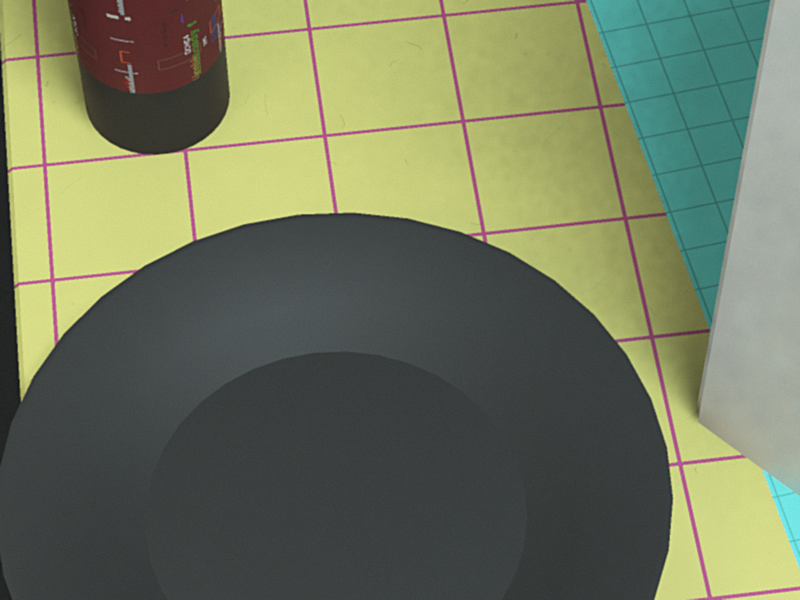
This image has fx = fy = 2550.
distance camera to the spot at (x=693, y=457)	95.9 cm
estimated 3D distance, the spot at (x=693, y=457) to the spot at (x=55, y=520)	23.9 cm
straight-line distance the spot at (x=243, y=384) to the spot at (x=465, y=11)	20.9 cm
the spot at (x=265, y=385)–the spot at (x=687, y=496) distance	16.5 cm
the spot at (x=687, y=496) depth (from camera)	95.0 cm
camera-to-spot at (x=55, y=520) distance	92.6 cm
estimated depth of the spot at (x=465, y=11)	108.2 cm
